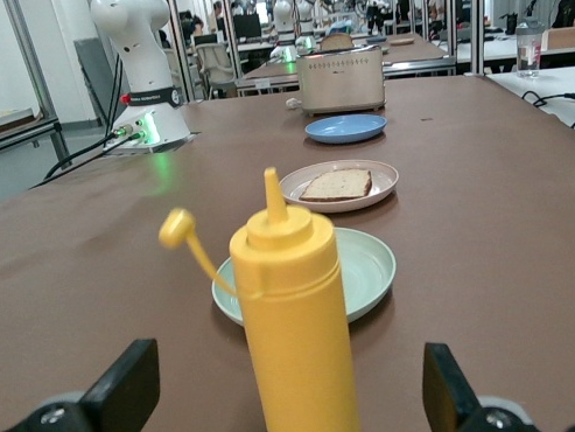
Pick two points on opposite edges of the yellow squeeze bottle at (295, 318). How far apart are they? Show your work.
True span ≈ 5.8 cm
Opposite edges: (245, 327), (344, 310)
Apparent span = √((344 - 245)² + (327 - 310)²) = 100 px
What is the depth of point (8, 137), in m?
1.744
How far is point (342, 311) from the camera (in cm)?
26.4
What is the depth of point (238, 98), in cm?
182.5
